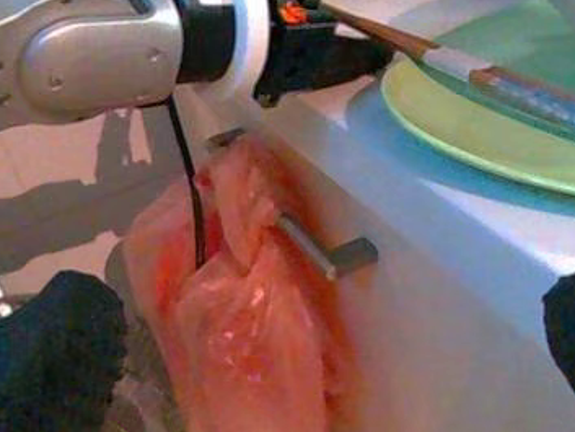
distance from camera to the spot at (561, 80)?
1. 13 centimetres 2. 28 centimetres 3. 6 centimetres
2.
Which is closer to the camera if you compare the spot at (497, 30) and the spot at (308, 224)?
1. the spot at (497, 30) 2. the spot at (308, 224)
1.
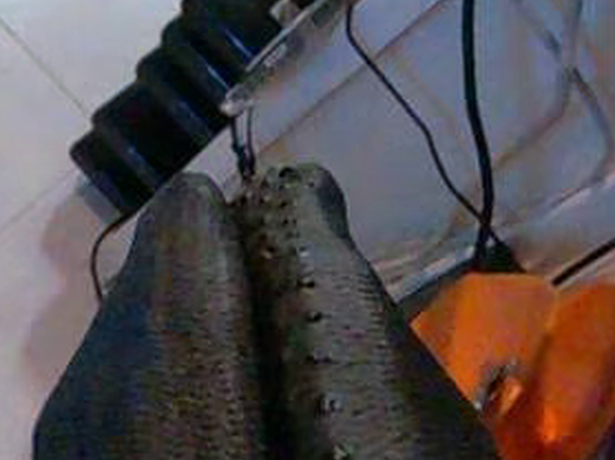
distance from camera to the spot at (386, 76)?
1. 35 centimetres 2. 20 centimetres 3. 62 centimetres
3.
Which is closer to the camera if you compare the spot at (507, 204) and the spot at (587, 421)?
1. the spot at (587, 421) 2. the spot at (507, 204)
1.
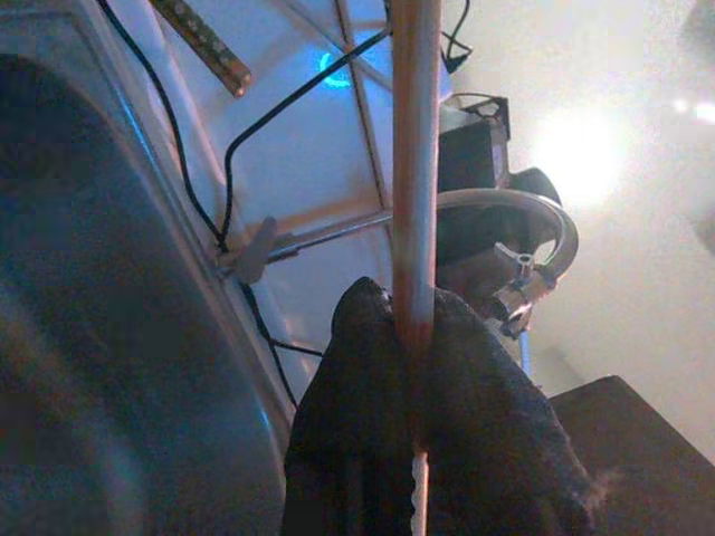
distance from camera to the spot at (43, 370)?
1. 21 centimetres 2. 10 centimetres 3. 41 centimetres
3.
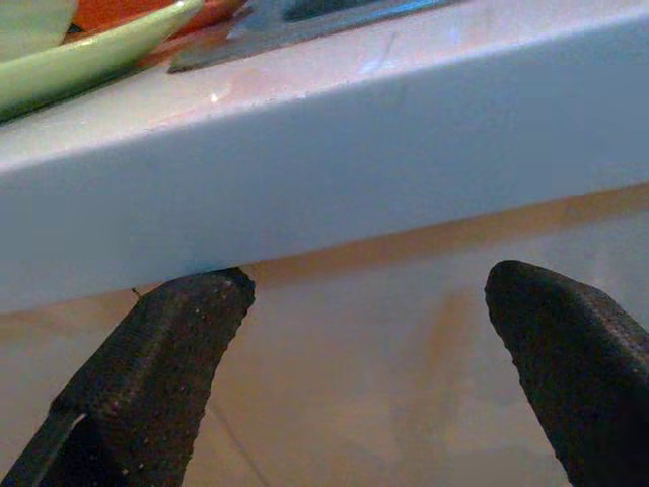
distance from camera to the spot at (139, 327)?
1. 4 centimetres 2. 7 centimetres
2.
